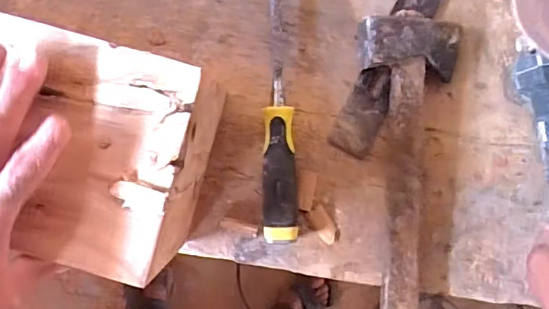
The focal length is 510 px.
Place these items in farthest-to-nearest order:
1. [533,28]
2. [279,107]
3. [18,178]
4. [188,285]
[188,285] > [279,107] > [533,28] > [18,178]

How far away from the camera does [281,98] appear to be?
459mm

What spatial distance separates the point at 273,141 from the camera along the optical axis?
0.46 meters

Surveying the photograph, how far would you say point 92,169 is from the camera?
1.086ft

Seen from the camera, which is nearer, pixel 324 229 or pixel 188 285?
pixel 324 229

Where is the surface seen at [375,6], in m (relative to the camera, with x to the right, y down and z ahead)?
(0.092, -0.136, 0.472)

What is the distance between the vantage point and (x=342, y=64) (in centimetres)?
47.6

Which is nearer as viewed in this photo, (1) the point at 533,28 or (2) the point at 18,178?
(2) the point at 18,178

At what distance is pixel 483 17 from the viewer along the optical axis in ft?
1.55

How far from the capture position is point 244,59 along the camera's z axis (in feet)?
1.58

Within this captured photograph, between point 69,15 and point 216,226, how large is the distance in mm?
248

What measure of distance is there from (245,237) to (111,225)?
17.5 cm

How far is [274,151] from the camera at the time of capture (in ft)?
1.49

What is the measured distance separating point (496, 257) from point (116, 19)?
424 mm

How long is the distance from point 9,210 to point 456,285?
38.5cm

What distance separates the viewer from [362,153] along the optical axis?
47.2 cm

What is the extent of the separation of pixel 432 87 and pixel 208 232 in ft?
0.82

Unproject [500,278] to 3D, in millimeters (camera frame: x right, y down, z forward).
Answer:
(210, 115, 481)

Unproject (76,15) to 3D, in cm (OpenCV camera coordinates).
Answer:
(-19.1, -13.4, 48.4)

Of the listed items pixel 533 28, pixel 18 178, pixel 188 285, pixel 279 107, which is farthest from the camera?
pixel 188 285

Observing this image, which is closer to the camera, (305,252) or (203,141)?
(203,141)

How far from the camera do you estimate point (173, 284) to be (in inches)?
44.74
